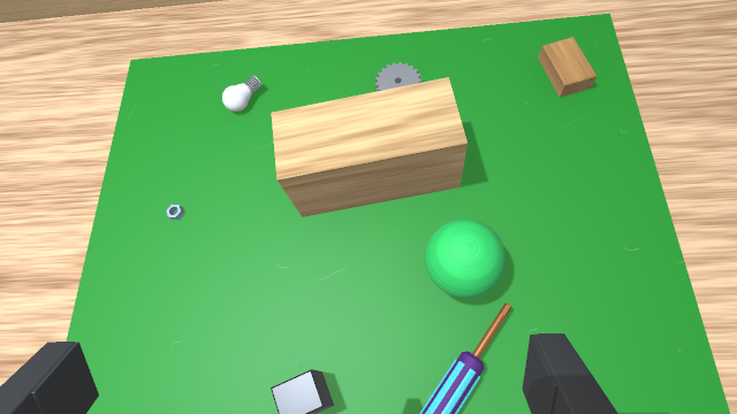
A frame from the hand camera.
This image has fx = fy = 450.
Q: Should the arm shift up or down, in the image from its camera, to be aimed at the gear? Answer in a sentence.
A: The gripper, to aim squarely at the gear, must move in the image up.
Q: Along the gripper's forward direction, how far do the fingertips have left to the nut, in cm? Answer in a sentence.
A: Projected onto the approach axis, the distance from the fingertips to the nut comes to 29.5 cm.
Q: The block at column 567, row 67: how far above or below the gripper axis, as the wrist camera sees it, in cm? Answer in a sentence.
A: In the gripper's frame, the block at column 567, row 67 sits relative to its pointing line, up or down, at 2.7 cm up.
